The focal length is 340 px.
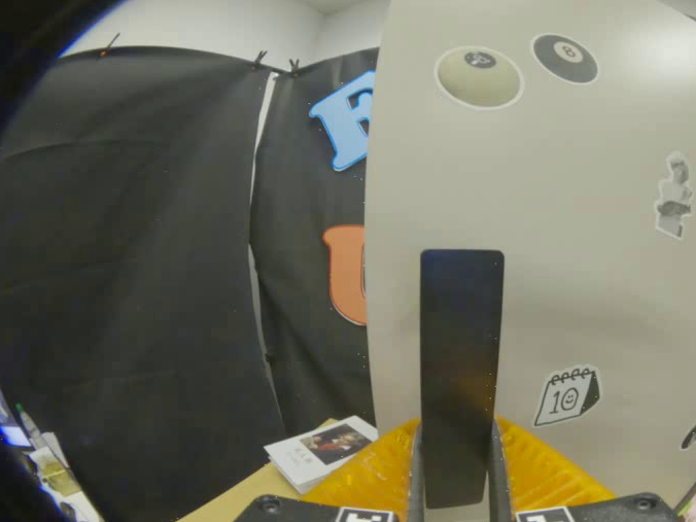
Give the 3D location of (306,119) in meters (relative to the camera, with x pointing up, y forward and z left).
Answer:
(0.571, 1.112, 0.183)

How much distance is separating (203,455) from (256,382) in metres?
0.391

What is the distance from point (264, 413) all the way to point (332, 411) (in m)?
0.282

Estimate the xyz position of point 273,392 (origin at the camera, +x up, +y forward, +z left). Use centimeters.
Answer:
(-54.2, 116.7, 31.0)

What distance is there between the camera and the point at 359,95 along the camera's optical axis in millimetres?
1001

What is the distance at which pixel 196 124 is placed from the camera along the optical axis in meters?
0.984

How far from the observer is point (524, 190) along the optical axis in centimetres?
14.7

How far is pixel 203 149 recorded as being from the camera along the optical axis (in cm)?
101.6

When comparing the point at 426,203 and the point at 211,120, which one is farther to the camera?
the point at 211,120

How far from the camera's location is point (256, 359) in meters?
1.133

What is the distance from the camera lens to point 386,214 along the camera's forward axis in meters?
0.154

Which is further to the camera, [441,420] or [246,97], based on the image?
[246,97]

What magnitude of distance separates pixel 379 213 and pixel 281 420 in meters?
1.265

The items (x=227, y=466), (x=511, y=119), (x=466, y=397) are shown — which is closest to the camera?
(x=466, y=397)

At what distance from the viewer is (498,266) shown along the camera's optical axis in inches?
4.43

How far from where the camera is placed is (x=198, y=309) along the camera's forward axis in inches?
39.91

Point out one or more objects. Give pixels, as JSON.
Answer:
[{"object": "light wooden table", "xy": [225, 519]}, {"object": "shoe cabinet door", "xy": [606, 256]}]

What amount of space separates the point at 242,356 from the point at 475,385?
1.115 m
